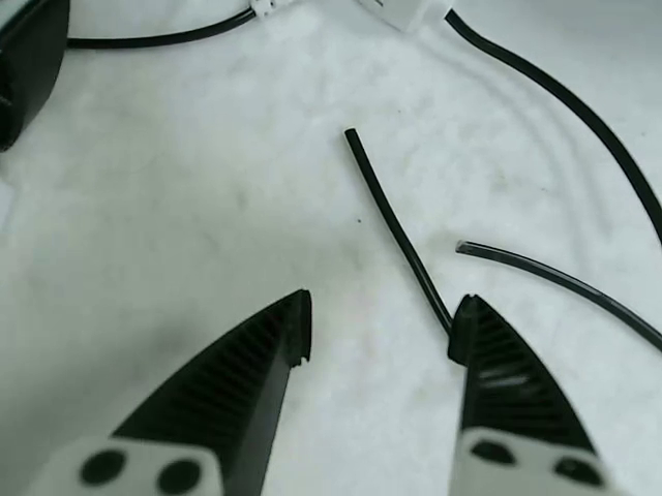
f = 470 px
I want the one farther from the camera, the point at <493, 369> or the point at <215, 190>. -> point at <215, 190>
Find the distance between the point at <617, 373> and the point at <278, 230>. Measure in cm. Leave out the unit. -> 14.0
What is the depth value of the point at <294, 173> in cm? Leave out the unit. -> 17.6
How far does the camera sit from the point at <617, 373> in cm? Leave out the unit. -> 18.0
